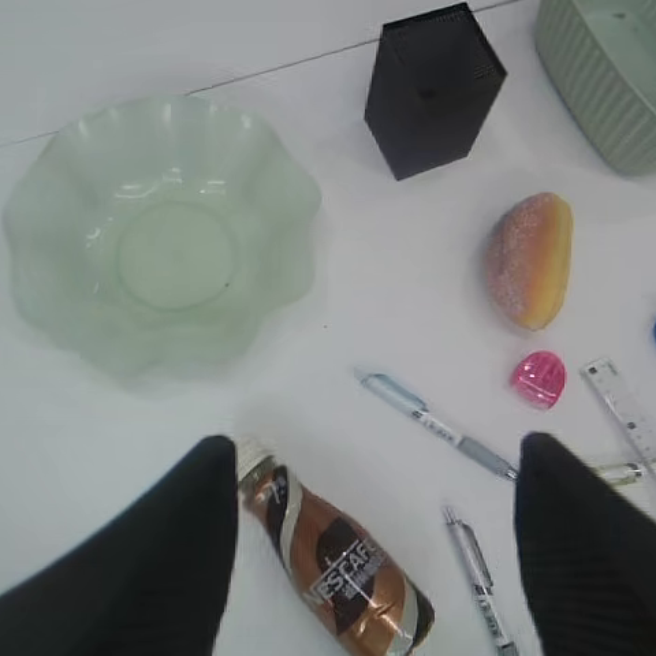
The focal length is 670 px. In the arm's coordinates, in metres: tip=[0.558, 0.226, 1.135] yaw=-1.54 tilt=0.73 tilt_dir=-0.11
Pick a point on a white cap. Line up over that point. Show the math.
White cap: at (250, 451)
Where the gripper would land: (305, 535)
Offset right in the image ≈ -0.038 m
Offset up in the image ≈ 0.053 m
Image right, in the arm's axes = (cos(yaw), sin(yaw)) = (cos(-1.54), sin(-1.54)) = (0.031, -1.000)
Image up, in the arm's axes = (-sin(yaw), cos(yaw)) = (1.000, 0.031)
Move = offset right × image right + offset up × image up = -0.038 × (0.031, -1.000) + 0.053 × (1.000, 0.031) = (0.052, 0.040) m
New position = tip + move = (0.558, 0.226) + (0.052, 0.040) = (0.610, 0.266) m
Distance to move = √(0.052² + 0.040²) = 0.066 m
Lined up already (within 0.02 m)? 0.066 ≥ 0.02, so no
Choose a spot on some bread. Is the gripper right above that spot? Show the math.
Bread: at (530, 246)
Where the gripper would land: (305, 535)
Offset right in the image ≈ 0.159 m
Offset up in the image ≈ 0.205 m
Image right, in the arm's axes = (cos(yaw), sin(yaw)) = (cos(-1.54), sin(-1.54)) = (0.031, -1.000)
Image up, in the arm's axes = (-sin(yaw), cos(yaw)) = (1.000, 0.031)
Move = offset right × image right + offset up × image up = 0.159 × (0.031, -1.000) + 0.205 × (1.000, 0.031) = (0.210, -0.153) m
New position = tip + move = (0.558, 0.226) + (0.210, -0.153) = (0.768, 0.073) m
Distance to move = √(0.210² + (-0.153)²) = 0.260 m
Lined up (within 0.02 m)? 0.260 ≥ 0.02, so no
